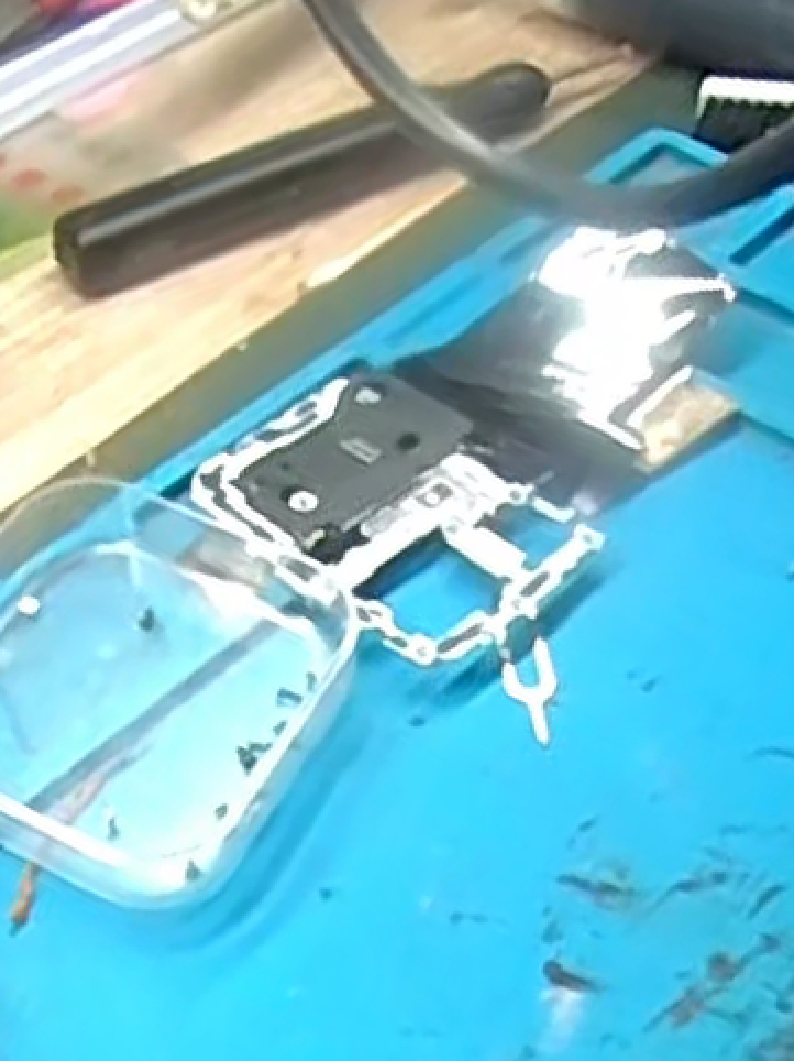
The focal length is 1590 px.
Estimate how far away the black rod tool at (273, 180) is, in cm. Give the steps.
Opposite edges: (59, 265), (553, 83)
Real size across the line of sight ≈ 11.6 cm
Apparent size = √((553 - 59)² + (265 - 83)²) = 526 px
Distance from the camera = focal length × real size / apparent size = 1590 × 11.6 / 526 = 35.1 cm
